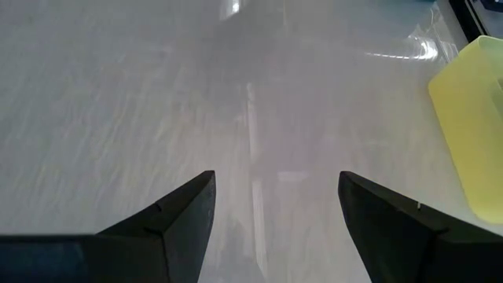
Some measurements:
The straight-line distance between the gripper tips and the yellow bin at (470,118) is 26.0 cm.
